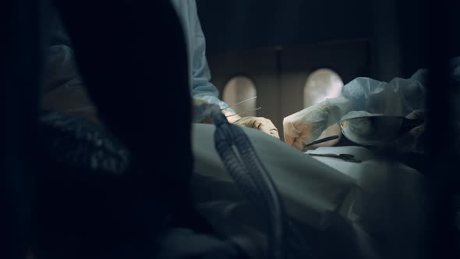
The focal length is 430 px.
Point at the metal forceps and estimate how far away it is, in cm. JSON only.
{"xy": [338, 156], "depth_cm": 116.5}
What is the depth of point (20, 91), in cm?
67.3
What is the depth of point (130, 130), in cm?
74.7
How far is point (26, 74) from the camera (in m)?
0.675
